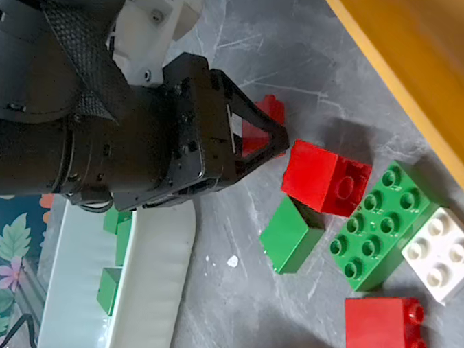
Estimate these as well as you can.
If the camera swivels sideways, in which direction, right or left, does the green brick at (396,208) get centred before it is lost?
right
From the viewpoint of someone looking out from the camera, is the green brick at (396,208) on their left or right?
right
